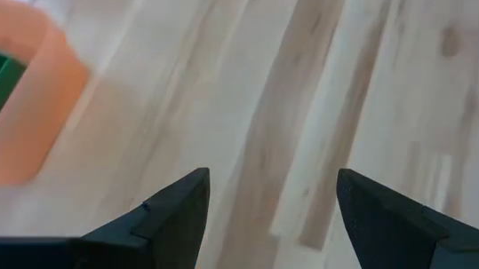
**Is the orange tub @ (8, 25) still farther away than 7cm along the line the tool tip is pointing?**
Yes.

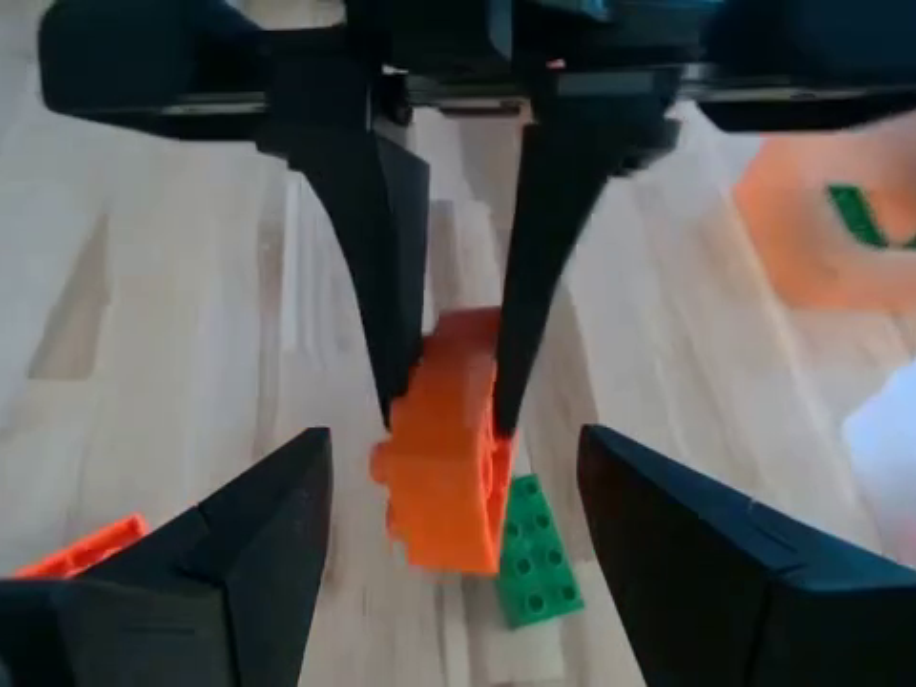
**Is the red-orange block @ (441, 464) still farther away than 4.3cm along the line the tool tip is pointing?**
No.

